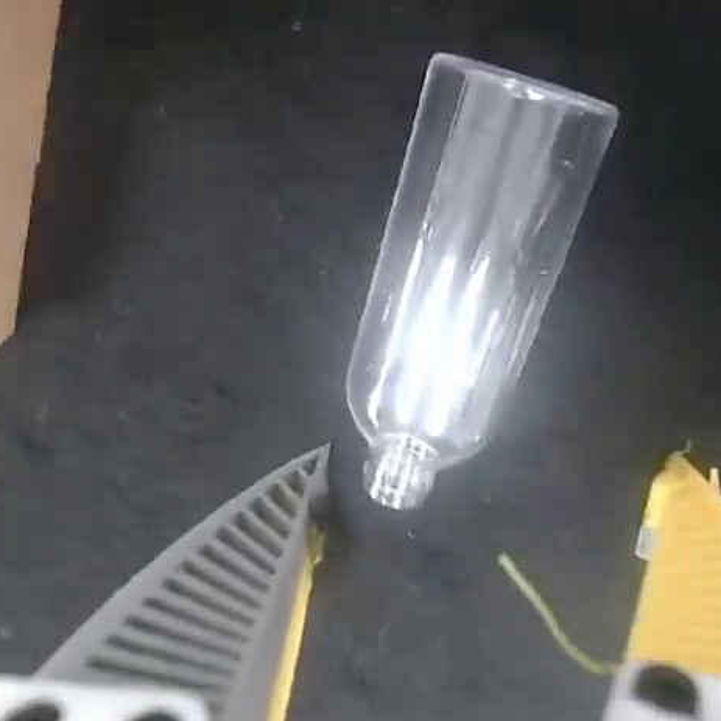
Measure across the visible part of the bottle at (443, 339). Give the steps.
Actual span ≈ 11.6 cm
Edge pixels: (390, 506), (528, 77)
Apparent span = sqrt((528 - 390)^2 + (506 - 77)^2) = 451 px
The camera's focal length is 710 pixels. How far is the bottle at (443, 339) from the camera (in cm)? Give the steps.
Distance = focal length * actual span / apparent span = 710 * 11.6 / 451 = 18.3 cm
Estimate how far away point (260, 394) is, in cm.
21.9
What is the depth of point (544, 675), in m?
0.257
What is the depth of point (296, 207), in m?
0.195
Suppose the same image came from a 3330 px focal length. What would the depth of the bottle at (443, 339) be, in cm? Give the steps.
Distance = focal length * actual span / apparent span = 3330 * 11.6 / 451 = 85.6 cm
